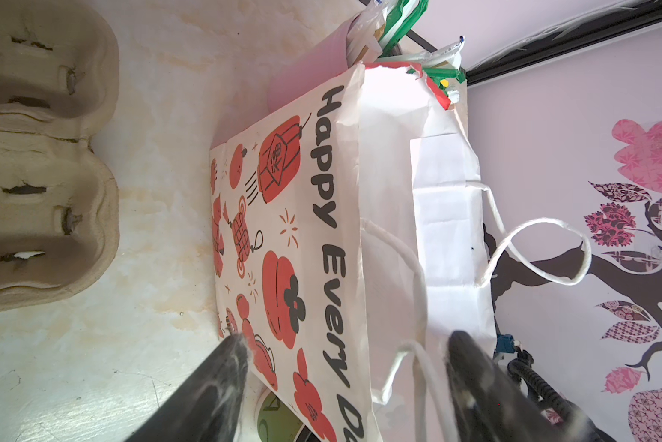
1. Do we move right or left to line up with the red-and-white bag at (284,209)?
1: right
2: left
2
2. What advance is still needed to bring the fingertips level with the red-and-white bag at (284,209)?
1: 57 mm
2: 93 mm
3: 151 mm
2
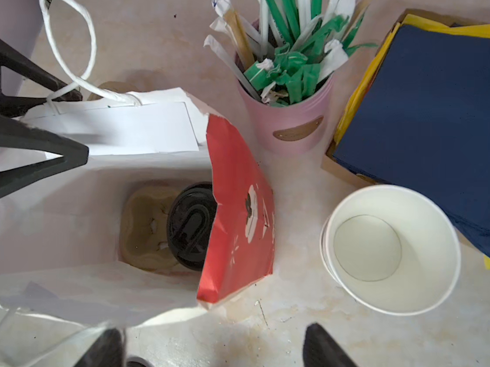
3. Do we move right or left to line up with the pink straw holder at (294,126)?
1: left
2: right
2
4. What advance is still needed to bring the fingertips level with the beige carrier at (139,238)?
1: 270 mm
2: 134 mm
1
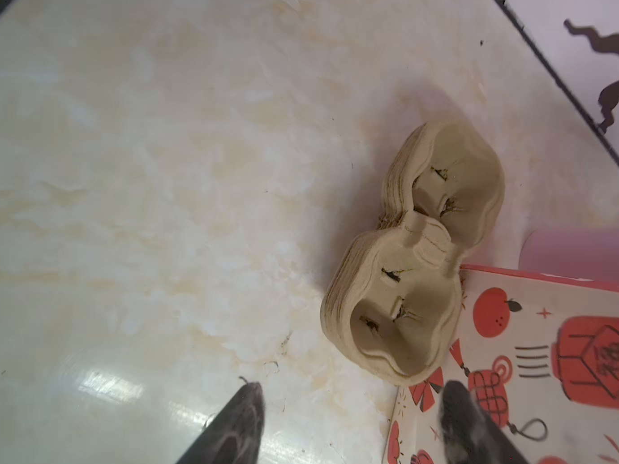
5. Do we move right or left to line up with the beige cup carrier at (411,263)?
1: right
2: left
1
6. What advance is still needed to bring the fingertips level with the beige cup carrier at (411,263)?
1: 335 mm
2: 157 mm
2
